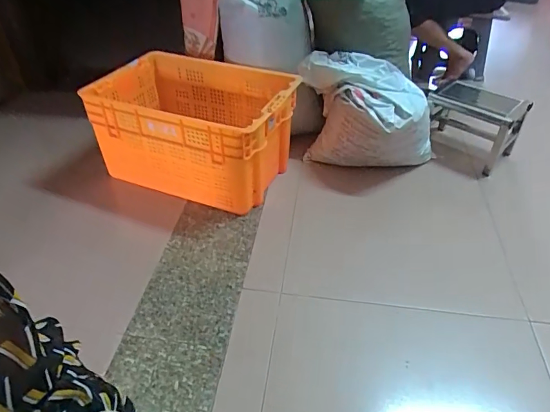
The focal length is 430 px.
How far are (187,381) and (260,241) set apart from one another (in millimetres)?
778

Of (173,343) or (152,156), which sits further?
(152,156)

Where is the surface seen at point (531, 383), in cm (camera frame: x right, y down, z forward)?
(55.2, 38.3, 92.8)

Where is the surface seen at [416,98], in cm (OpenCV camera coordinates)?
(48.1, -36.5, 146.5)

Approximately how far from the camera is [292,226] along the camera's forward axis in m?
1.649

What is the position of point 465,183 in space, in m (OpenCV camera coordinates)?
(0.704, -0.082, 1.586)

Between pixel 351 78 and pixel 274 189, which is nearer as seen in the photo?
pixel 351 78

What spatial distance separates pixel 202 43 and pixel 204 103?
0.741 ft

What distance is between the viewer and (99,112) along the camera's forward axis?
1.351 m

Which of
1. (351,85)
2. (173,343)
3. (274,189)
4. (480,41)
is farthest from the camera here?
(480,41)

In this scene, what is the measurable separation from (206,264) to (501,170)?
1104 millimetres

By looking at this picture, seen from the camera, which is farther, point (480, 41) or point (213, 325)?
point (480, 41)

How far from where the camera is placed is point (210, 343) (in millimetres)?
1007

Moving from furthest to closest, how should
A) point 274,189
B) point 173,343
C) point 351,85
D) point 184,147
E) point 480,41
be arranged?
point 480,41, point 274,189, point 351,85, point 184,147, point 173,343

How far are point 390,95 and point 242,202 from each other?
635 mm

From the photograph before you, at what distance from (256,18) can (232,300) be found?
101.3 centimetres

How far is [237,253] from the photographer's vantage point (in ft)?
4.017

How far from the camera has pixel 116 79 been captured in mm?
1577

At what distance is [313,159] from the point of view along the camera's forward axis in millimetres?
1603

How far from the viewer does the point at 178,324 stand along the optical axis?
1054 millimetres

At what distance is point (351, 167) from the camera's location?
1558 millimetres

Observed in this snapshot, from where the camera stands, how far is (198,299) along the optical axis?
1.110 meters

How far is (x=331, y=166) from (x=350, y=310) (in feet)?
2.197
